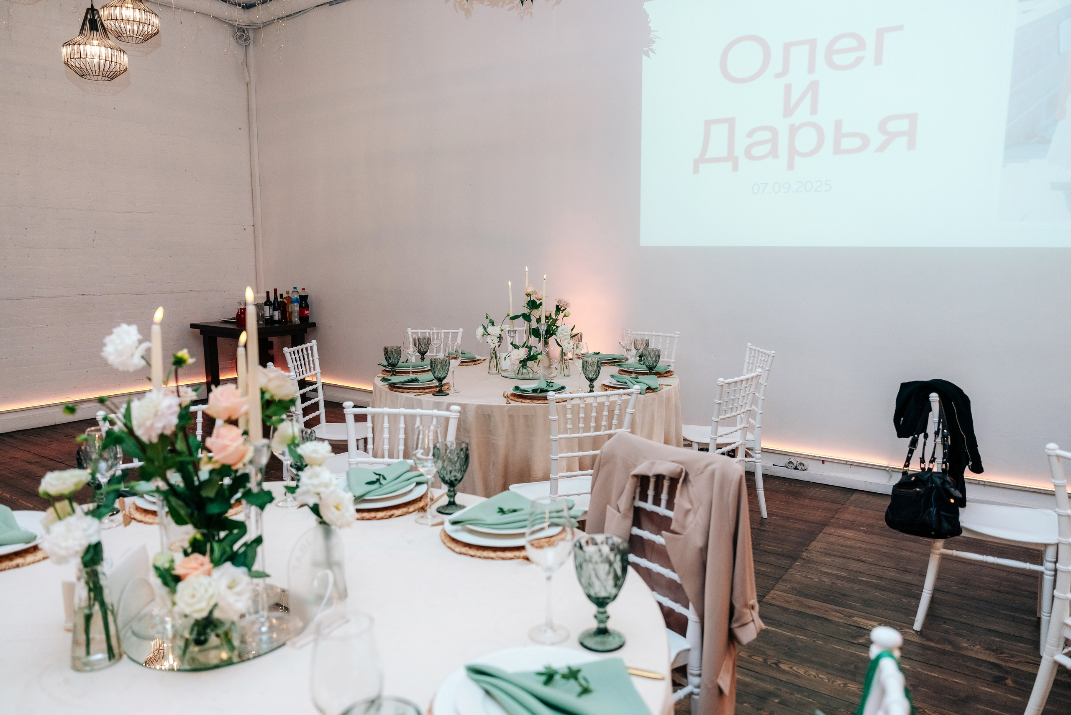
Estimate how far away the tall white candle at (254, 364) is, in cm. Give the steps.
Endpoints: (250, 288), (255, 443)
True size ~ 26.3 cm
Size in the image = sqrt((255 - 250)**2 + (443 - 288)**2) = 155 px
Focal length ~ 710 px
Depth = focal length * true size / size in the image = 710 * 26.3 / 155 = 120.5 cm
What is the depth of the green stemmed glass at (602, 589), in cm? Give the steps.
Endpoints: (600, 533), (600, 651)
True size ~ 20.0 cm
Size in the image = 651 - 533 = 118 px
Depth = focal length * true size / size in the image = 710 * 20.0 / 118 = 120.3 cm
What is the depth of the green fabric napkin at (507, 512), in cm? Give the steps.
Endpoints: (451, 515), (578, 515)
True size ~ 30.9 cm
Size in the image = 578 - 451 = 127 px
Depth = focal length * true size / size in the image = 710 * 30.9 / 127 = 172.7 cm
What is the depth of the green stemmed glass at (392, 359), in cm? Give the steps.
Endpoints: (392, 345), (393, 376)
True size ~ 15.9 cm
Size in the image = sqrt((393 - 392)**2 + (376 - 345)**2) = 31 px
Depth = focal length * true size / size in the image = 710 * 15.9 / 31 = 364.2 cm
